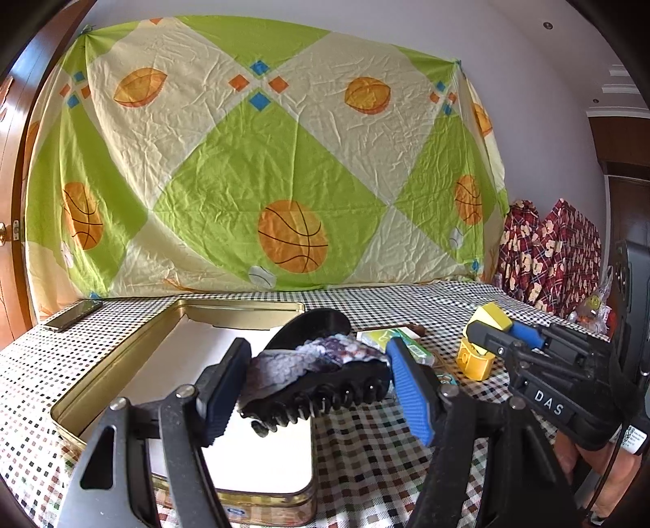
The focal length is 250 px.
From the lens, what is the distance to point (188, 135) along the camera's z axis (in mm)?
402

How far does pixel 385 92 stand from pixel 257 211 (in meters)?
0.465

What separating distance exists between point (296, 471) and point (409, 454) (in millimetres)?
88

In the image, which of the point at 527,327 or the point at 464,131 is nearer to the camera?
the point at 527,327

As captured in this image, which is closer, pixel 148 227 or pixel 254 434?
pixel 254 434

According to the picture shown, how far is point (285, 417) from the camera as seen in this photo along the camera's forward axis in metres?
0.096

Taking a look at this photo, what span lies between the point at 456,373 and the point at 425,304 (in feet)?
0.896

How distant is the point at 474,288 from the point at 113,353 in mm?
754

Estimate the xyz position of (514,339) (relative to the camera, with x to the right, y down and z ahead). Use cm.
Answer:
(13.4, 4.2, 12.6)

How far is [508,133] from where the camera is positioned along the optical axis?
64.8cm

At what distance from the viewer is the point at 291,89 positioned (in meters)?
0.441

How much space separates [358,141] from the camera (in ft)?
1.691

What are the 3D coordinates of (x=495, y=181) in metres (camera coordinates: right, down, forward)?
(0.639, -0.346, 0.677)

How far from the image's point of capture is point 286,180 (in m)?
0.490

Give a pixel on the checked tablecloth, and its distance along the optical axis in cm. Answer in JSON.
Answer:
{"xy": [366, 459], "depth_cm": 14.6}

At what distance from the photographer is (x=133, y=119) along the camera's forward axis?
0.345 meters

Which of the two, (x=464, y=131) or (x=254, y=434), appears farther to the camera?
(x=464, y=131)

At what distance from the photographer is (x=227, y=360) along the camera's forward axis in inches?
3.66
